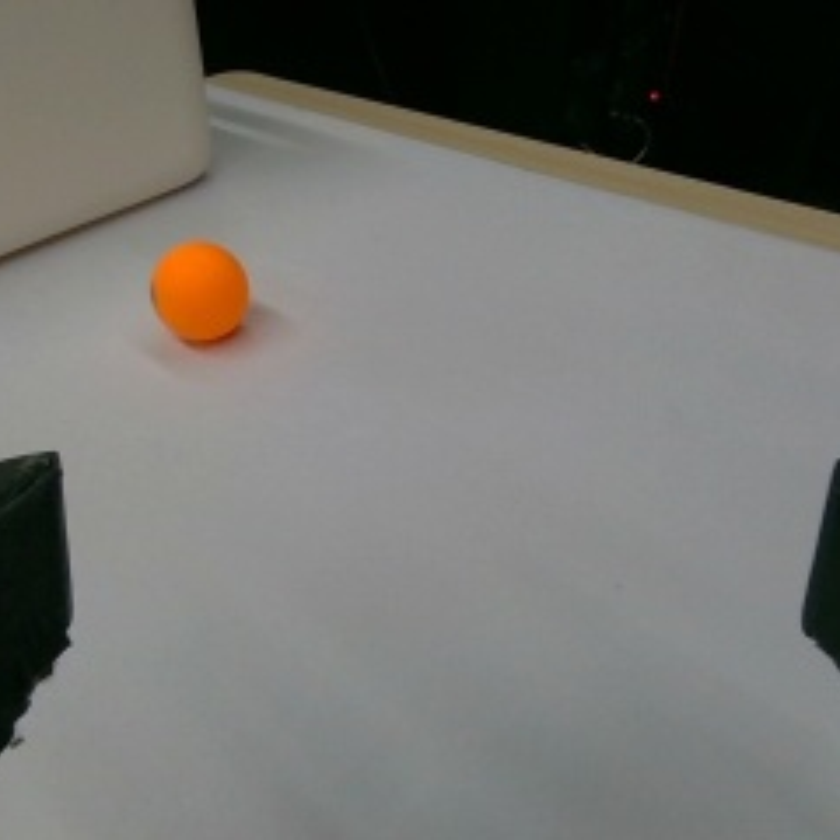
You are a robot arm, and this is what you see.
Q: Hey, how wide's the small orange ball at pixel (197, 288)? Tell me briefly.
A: It measures about 0.037 meters.
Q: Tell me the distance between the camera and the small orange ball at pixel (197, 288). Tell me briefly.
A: Roughly 0.299 meters from the viewpoint.
